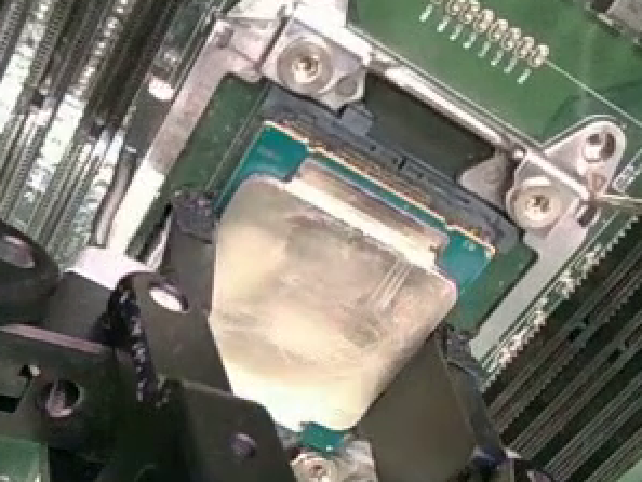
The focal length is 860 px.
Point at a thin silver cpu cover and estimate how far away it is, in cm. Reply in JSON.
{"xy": [331, 290], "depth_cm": 14.4}
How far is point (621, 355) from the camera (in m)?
0.167
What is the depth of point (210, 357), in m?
0.106
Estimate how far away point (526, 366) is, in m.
0.170
